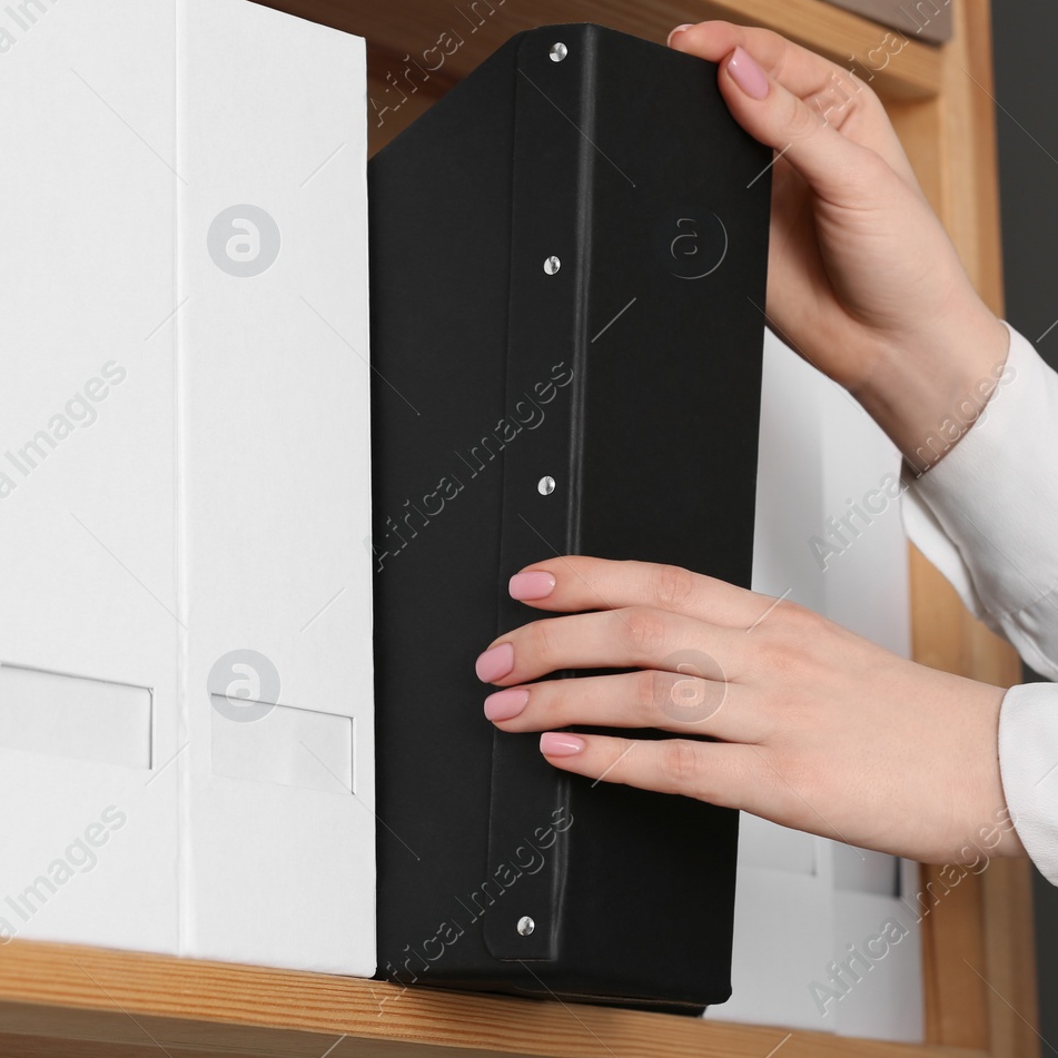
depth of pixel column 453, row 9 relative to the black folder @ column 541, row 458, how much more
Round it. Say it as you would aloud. Twenty-one centimetres
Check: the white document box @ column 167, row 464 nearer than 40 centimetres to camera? No
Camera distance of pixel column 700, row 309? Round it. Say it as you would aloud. Eighty-five centimetres
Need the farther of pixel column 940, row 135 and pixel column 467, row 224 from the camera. Pixel column 940, row 135
